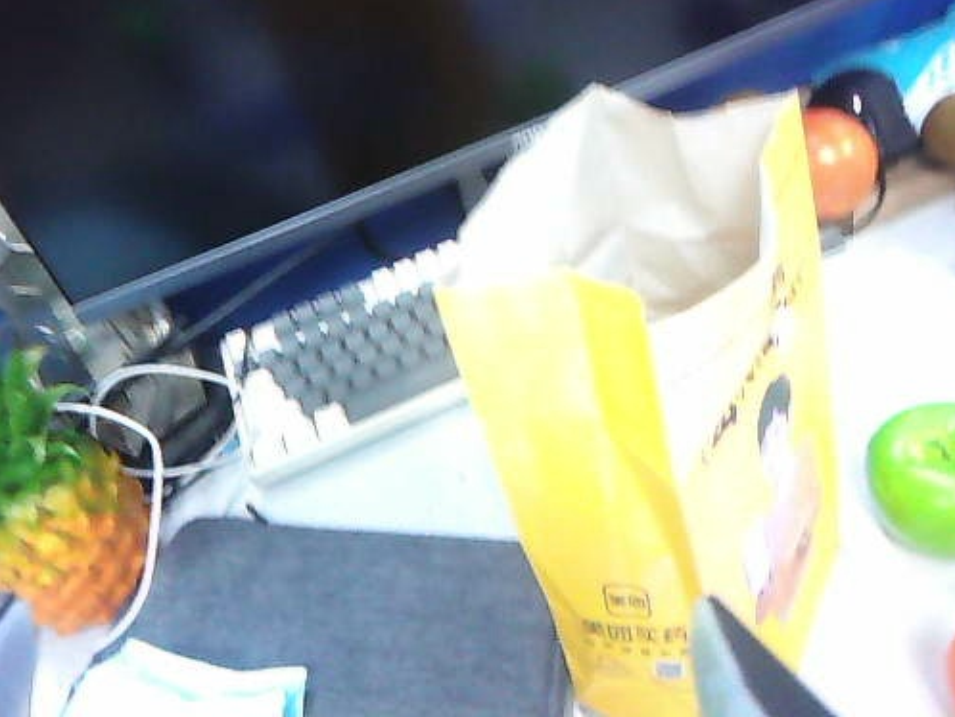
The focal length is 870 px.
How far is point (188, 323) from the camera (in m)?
0.660
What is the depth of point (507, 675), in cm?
45.3
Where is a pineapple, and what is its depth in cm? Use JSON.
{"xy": [33, 508], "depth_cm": 50.8}
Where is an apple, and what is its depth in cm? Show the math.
Location: (948, 476)
Opposite edges: (951, 403), (951, 560)
Size in the image = 560 - 403 = 157 px
True size ≈ 7.9 cm
Distance = focal length × true size / size in the image = 870 × 7.9 / 157 = 43.8 cm
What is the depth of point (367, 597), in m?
0.510
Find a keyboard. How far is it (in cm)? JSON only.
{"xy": [359, 361], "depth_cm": 64.5}
